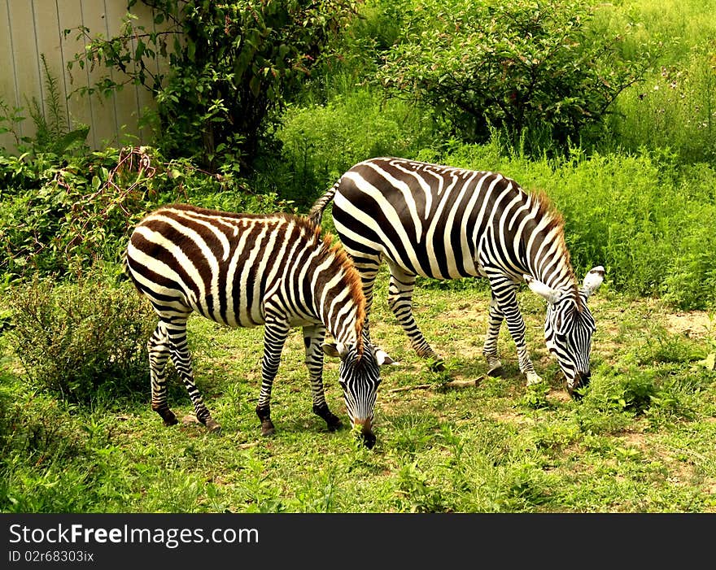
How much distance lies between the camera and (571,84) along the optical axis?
36.9ft

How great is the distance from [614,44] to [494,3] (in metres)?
3.10

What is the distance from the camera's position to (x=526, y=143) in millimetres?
11391

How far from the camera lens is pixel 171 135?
11.1 m

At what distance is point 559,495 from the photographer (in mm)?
5426

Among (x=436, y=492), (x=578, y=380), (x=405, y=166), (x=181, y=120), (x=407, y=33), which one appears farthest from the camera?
(x=407, y=33)

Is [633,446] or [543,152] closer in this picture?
[633,446]

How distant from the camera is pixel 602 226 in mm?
9289

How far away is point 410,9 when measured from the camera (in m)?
14.1

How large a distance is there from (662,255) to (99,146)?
6604 mm

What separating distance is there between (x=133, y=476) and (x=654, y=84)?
981 centimetres

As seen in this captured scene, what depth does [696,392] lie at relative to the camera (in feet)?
22.2

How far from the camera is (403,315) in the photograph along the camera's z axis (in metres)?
7.96

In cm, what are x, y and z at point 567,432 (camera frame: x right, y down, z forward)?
(143, 100, 622)

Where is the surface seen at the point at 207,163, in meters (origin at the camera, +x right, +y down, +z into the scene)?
(-1.86, -1.52, 11.32)

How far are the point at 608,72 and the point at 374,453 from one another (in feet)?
23.6

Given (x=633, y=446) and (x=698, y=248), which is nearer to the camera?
(x=633, y=446)

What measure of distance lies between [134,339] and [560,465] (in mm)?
3508

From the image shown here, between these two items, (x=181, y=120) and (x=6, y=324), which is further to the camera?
(x=181, y=120)

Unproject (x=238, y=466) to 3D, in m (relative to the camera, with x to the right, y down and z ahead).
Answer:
(-0.79, 1.21, 6.06)

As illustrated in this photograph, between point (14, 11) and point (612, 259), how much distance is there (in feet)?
23.3

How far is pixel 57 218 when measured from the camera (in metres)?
9.74

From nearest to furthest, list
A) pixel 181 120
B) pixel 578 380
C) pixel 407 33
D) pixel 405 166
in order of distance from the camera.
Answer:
pixel 578 380 < pixel 405 166 < pixel 181 120 < pixel 407 33
